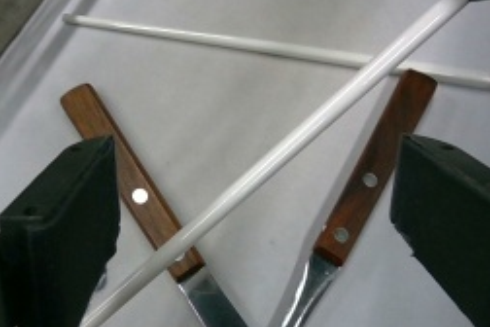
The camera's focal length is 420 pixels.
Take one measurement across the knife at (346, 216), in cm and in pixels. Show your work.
True span ~ 1.3 cm
Endpoints: (334, 210), (363, 225)
Apparent span = sqrt((363 - 334)**2 + (225 - 210)**2) = 33 px
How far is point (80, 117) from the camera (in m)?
0.186
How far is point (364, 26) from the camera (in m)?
0.219
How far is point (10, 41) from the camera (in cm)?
21.0
